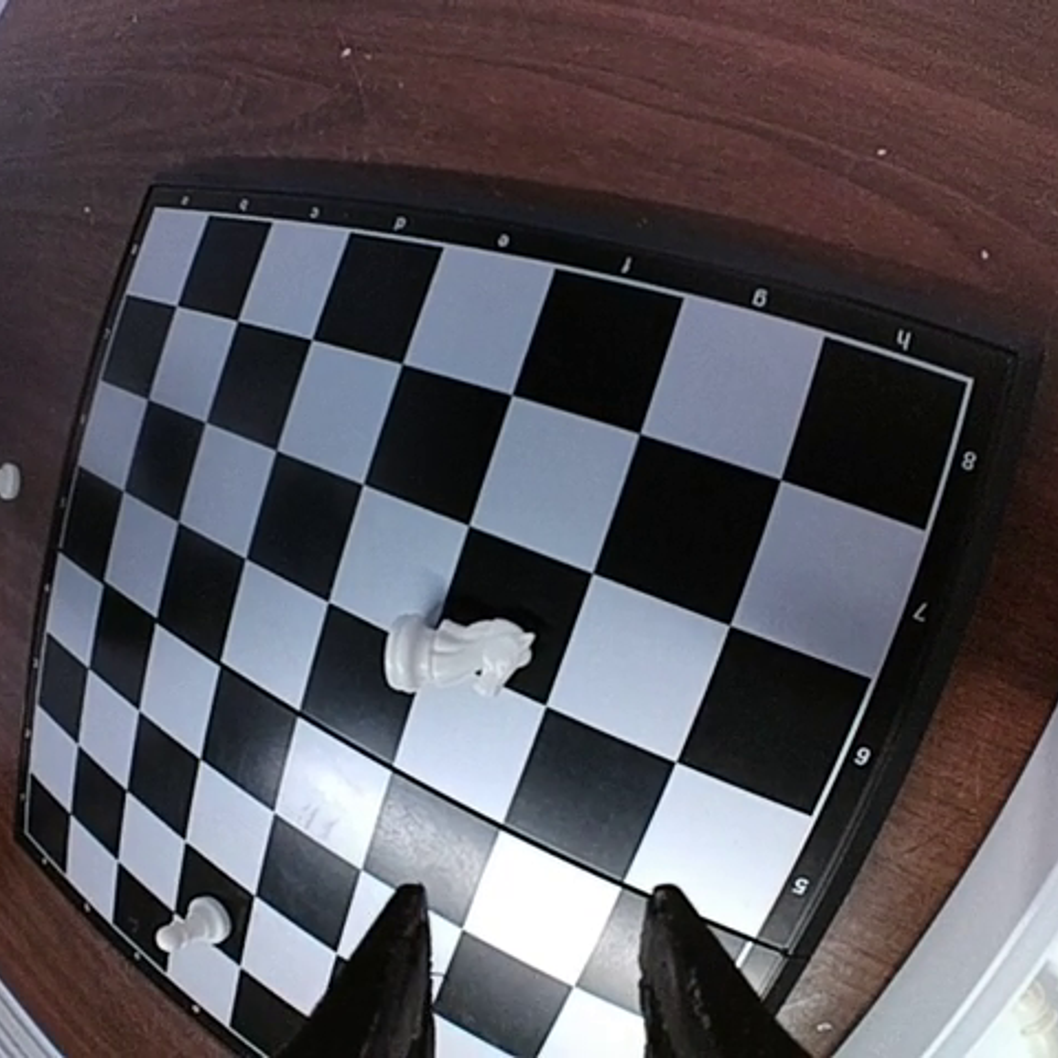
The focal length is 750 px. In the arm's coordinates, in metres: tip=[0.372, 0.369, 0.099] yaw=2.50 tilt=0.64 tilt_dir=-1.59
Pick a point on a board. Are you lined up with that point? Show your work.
Board: pixel (378, 406)
Going straight down, the gripper lands at: (658, 800)
Error right in the image ≈ -0.068 m
Error up in the image ≈ 0.091 m
Image right, in the arm's axes = (cos(yaw), sin(yaw)) = (cos(2.50), sin(2.50)) = (-0.801, 0.598)
Image up, in the arm's axes = (-sin(yaw), cos(yaw)) = (-0.598, -0.801)
Move = error right × image right + error up × image up = -0.068 × (-0.801, 0.598) + 0.091 × (-0.598, -0.801) = (0.000, -0.114) m
Goal = tip + move = (0.372, 0.369) + (0.000, -0.114) = (0.372, 0.255) m
Length of the move = √(0.000² + (-0.114)²) = 0.114 m
Lined up (within 0.02 m)? 0.114 ≥ 0.02, so no
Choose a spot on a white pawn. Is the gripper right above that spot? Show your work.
White pawn: pixel (208, 924)
Going straight down, the gripper lands at: (658, 800)
Error right in the image ≈ -0.136 m
Error up in the image ≈ -0.059 m
Image right, in the arm's axes = (cos(yaw), sin(yaw)) = (cos(2.50), sin(2.50)) = (-0.801, 0.598)
Image up, in the arm's axes = (-sin(yaw), cos(yaw)) = (-0.598, -0.801)
Move = error right × image right + error up × image up = -0.136 × (-0.801, 0.598) + (-0.059) × (-0.598, -0.801) = (0.144, -0.034) m
Goal = tip + move = (0.372, 0.369) + (0.144, -0.034) = (0.516, 0.335) m
Length of the move = √(0.144² + (-0.034)²) = 0.148 m
Lined up (within 0.02 m)? 0.148 ≥ 0.02, so no
